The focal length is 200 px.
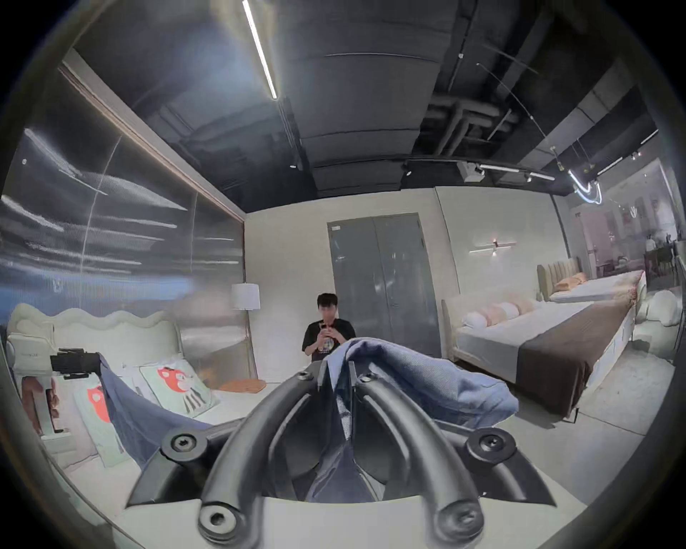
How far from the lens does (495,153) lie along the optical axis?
111.20 inches

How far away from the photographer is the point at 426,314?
2837mm

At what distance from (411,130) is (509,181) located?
2918mm

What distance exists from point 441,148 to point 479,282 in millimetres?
2377

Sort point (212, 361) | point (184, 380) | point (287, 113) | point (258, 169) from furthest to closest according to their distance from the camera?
point (258, 169)
point (212, 361)
point (287, 113)
point (184, 380)

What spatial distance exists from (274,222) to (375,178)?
1.723 m

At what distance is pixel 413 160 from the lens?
228.2 centimetres

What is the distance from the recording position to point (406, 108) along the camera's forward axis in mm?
1476

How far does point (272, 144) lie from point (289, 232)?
4.969 feet

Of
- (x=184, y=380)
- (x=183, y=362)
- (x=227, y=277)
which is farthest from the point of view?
(x=227, y=277)

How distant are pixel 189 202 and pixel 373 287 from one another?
104.26 inches

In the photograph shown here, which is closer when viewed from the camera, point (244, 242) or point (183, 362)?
point (183, 362)

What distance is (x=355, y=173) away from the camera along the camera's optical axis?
8.538ft

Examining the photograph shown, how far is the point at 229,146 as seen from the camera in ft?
8.163

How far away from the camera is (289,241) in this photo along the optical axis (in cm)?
305.4

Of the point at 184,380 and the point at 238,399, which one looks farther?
the point at 238,399

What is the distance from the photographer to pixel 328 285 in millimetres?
2926

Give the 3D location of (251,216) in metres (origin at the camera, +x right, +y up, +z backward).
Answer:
(-1.565, 1.007, -3.158)

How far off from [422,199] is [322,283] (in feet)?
6.991

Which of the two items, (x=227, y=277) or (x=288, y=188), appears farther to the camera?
(x=288, y=188)

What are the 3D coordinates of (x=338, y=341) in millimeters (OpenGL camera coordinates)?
(-37, -581, -1750)

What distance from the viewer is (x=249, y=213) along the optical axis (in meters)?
3.170

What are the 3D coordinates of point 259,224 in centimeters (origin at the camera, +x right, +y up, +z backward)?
(-139.0, 84.7, -312.5)
